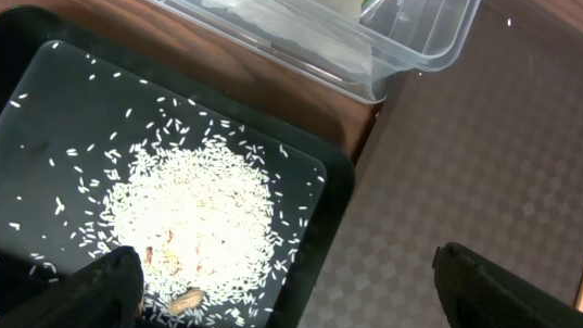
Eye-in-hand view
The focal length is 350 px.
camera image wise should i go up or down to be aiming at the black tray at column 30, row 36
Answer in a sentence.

To point right at the black tray, the image-frame shift for the gripper is up.

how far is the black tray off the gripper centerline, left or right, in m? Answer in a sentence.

The sideways correction needed to align the end effector with the black tray is 0.187 meters to the left.

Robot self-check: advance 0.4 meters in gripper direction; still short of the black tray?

nope

